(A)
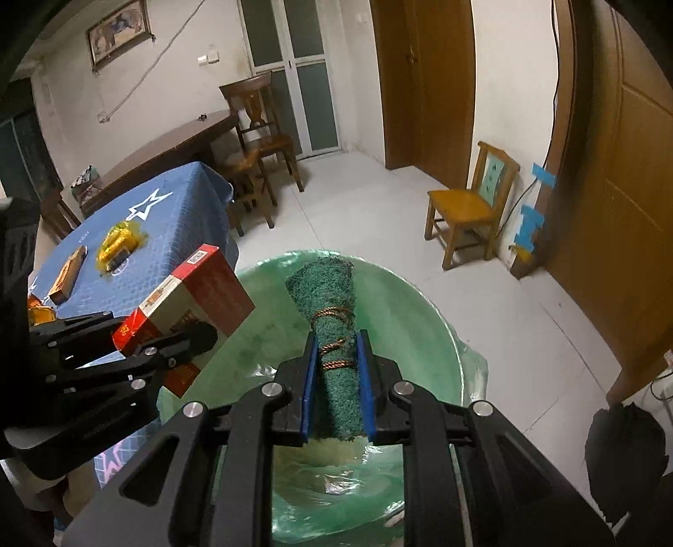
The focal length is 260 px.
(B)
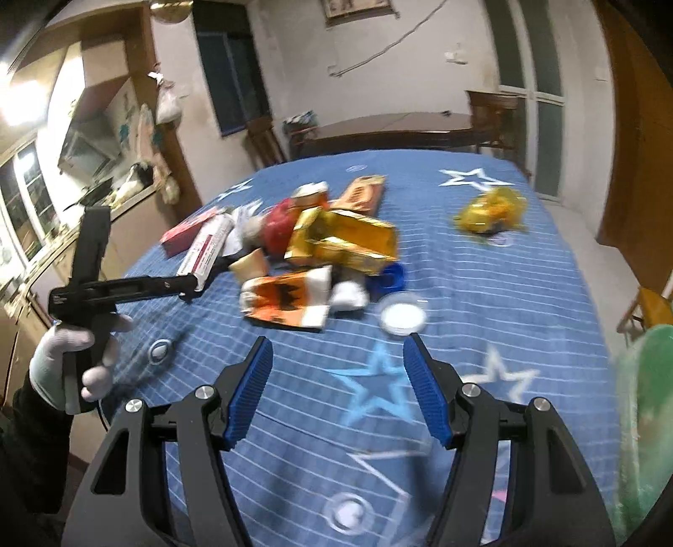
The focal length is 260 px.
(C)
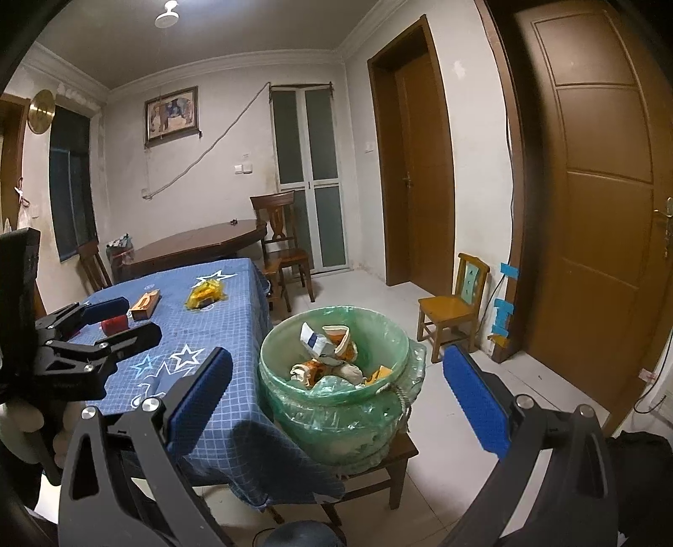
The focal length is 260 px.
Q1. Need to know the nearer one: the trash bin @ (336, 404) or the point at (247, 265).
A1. The trash bin @ (336, 404)

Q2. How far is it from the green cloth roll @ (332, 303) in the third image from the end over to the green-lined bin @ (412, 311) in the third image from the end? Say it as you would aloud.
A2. Ten centimetres

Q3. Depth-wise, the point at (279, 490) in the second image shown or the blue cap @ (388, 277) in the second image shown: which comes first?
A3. The point at (279, 490) in the second image shown

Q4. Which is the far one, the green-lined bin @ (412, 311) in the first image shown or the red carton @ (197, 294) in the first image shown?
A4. The green-lined bin

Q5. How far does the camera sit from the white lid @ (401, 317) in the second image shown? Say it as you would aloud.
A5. Twenty-one centimetres

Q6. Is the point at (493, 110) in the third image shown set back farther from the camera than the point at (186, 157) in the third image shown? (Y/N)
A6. N

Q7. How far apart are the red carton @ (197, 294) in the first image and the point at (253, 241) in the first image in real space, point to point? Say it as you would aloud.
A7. One hundred forty-one centimetres

